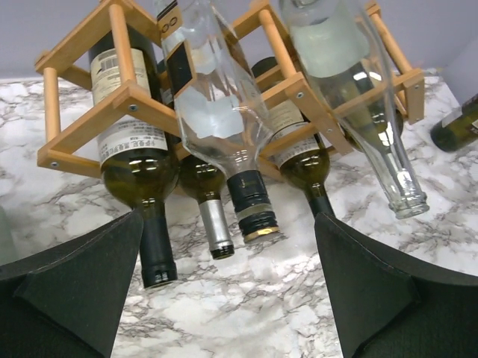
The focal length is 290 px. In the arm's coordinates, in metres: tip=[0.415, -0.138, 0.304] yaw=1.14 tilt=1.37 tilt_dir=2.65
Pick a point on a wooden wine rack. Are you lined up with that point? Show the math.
Wooden wine rack: pixel (130, 100)
Spot straight below the gripper: (185, 292)
Error right in the picture ≈ -0.068 m
Error up in the picture ≈ 0.105 m
Picture right, in the arm's axes = (cos(yaw), sin(yaw)) = (cos(1.14), sin(1.14)) = (0.418, 0.909)
Picture up, in the arm's axes = (-sin(yaw), cos(yaw)) = (-0.909, 0.418)
Move = error right × picture right + error up × picture up = -0.068 × (0.418, 0.909) + 0.105 × (-0.909, 0.418) = (-0.124, -0.018) m
Goal = tip + move = (0.415, -0.138) + (-0.124, -0.018) = (0.291, -0.156) m
Length of the move = √((-0.124)² + (-0.018)²) = 0.125 m
Lined up (within 0.02 m)? 0.125 ≥ 0.02, so no
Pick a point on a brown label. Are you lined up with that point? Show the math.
Brown label: pixel (169, 18)
Spot straight below the gripper: (185, 292)
Error right in the picture ≈ -0.051 m
Error up in the picture ≈ 0.213 m
Picture right, in the arm's axes = (cos(yaw), sin(yaw)) = (cos(1.14), sin(1.14)) = (0.418, 0.909)
Picture up, in the arm's axes = (-sin(yaw), cos(yaw)) = (-0.909, 0.418)
Move = error right × picture right + error up × picture up = -0.051 × (0.418, 0.909) + 0.213 × (-0.909, 0.418) = (-0.215, 0.043) m
Goal = tip + move = (0.415, -0.138) + (-0.215, 0.043) = (0.200, -0.095) m
Length of the move = √((-0.215)² + 0.043²) = 0.219 m
Lined up (within 0.02 m)? 0.219 ≥ 0.02, so no
